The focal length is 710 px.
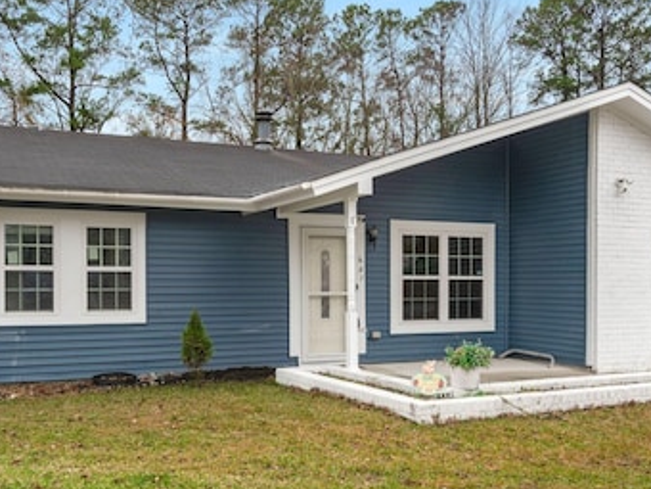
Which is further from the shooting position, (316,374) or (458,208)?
(458,208)

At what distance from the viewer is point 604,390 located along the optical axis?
303 inches

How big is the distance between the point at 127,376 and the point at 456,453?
4.75m

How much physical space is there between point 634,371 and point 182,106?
1537 cm

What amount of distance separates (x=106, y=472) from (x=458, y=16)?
22.1 meters

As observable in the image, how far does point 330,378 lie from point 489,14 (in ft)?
61.4

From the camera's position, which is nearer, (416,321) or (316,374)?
(316,374)

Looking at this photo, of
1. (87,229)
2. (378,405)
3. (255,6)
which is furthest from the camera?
(255,6)

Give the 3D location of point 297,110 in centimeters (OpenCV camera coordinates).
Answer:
(-90, -411, 2198)

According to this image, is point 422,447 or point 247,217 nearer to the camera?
point 422,447

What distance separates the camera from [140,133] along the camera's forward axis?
2078 centimetres

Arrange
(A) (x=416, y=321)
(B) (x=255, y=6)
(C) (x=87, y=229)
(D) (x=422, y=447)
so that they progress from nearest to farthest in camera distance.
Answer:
(D) (x=422, y=447)
(C) (x=87, y=229)
(A) (x=416, y=321)
(B) (x=255, y=6)

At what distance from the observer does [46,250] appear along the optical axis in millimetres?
8431

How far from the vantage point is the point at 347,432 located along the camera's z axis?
6.13 metres

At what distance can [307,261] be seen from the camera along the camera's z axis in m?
10.1

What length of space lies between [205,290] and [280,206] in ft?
4.94

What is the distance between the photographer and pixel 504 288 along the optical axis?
1123 centimetres

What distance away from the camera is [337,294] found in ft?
33.8

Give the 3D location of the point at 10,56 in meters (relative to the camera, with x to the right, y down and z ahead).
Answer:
(-8.76, -5.22, 19.20)

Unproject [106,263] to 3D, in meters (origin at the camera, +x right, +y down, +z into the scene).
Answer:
(-2.78, 0.24, 8.77)

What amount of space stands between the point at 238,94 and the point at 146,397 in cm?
1508

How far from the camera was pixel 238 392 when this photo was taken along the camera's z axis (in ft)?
27.0

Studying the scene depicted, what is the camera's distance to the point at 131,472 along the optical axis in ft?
15.4
